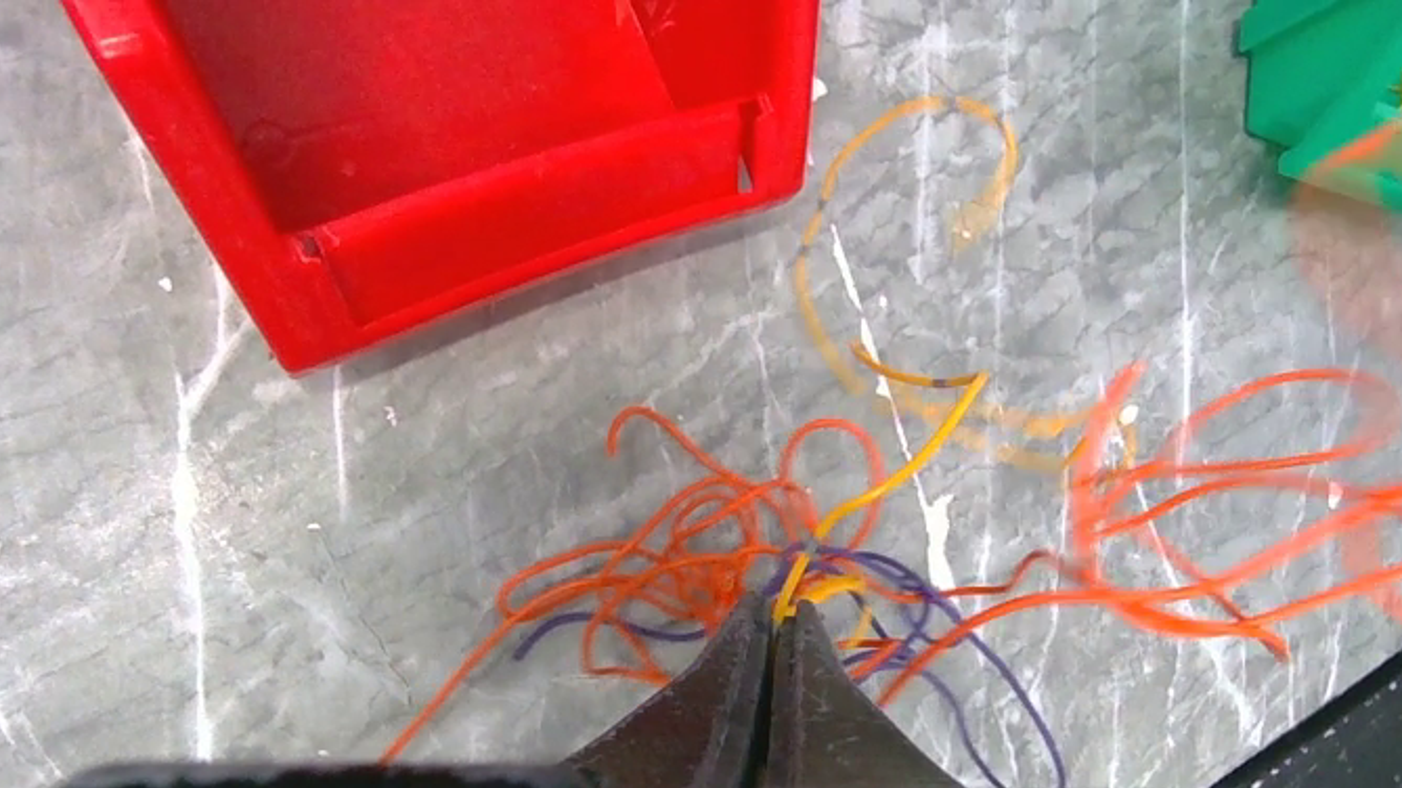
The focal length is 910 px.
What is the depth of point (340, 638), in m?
0.20
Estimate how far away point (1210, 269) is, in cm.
31.4
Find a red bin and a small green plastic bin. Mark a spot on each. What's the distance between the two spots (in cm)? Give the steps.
Red bin: pixel (418, 151), depth ≈ 20.6 cm
Small green plastic bin: pixel (1329, 51), depth ≈ 28.6 cm
Offset across the image ≈ 26.3 cm
Depth offset = 28.6 - 20.6 = 8.0 cm
Total distance = √(offset across the image² + depth offset²) = √(26.3² + 8.0²) = 27.5 cm
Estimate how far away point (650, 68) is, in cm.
22.8
